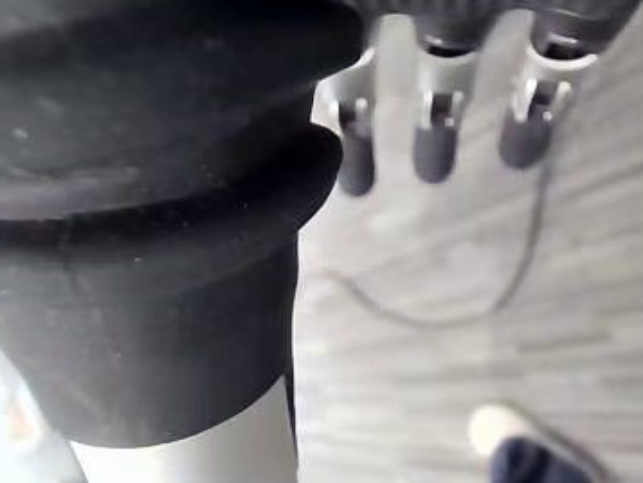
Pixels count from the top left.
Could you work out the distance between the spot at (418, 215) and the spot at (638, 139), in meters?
approx. 0.408 m

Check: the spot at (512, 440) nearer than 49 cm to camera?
no

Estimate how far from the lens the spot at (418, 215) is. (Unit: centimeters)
approx. 95.3 cm

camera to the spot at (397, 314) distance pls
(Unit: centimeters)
approx. 107.8 cm

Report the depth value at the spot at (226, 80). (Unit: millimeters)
approx. 46 mm

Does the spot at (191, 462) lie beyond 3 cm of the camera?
yes

